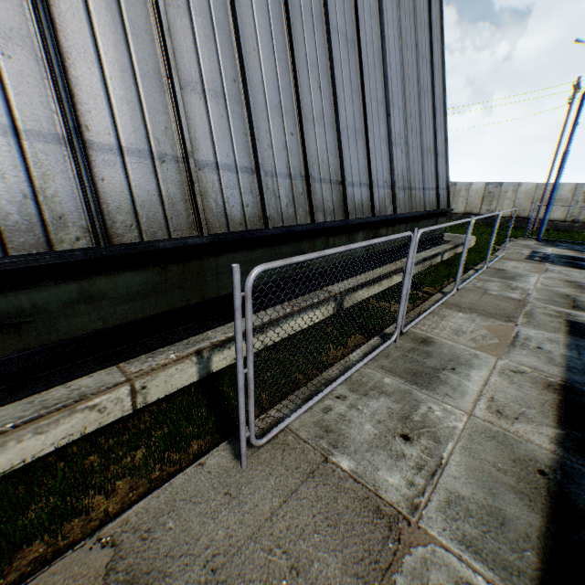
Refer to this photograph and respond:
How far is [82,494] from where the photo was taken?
292 centimetres

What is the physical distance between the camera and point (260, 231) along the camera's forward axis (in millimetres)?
5441

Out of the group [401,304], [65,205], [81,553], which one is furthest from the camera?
[401,304]

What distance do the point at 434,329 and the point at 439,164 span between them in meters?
9.76

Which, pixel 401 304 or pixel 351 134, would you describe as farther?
pixel 351 134

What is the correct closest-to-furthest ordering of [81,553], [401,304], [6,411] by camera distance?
[81,553]
[6,411]
[401,304]

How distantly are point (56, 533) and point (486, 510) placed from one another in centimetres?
399

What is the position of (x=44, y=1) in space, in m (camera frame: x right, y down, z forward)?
(-2.77, -3.25, 3.26)

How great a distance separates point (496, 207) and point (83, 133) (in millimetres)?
31507

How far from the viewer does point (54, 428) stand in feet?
10.5

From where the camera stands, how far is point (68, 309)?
3715mm

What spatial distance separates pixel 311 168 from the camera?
6.77 meters

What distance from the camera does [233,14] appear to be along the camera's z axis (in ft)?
16.7

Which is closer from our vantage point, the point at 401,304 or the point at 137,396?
the point at 137,396

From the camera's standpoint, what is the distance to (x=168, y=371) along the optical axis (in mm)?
4086

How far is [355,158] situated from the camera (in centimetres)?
806

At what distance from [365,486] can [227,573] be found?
144cm

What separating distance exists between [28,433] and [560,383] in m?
7.20

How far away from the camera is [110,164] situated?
3.88 metres

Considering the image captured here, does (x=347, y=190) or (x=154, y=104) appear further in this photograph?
(x=347, y=190)

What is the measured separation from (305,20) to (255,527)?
29.5 ft

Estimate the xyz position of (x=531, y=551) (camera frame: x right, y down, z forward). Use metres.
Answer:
(2.02, 2.19, 2.47)

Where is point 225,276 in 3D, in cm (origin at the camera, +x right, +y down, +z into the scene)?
(-123, -29, 538)
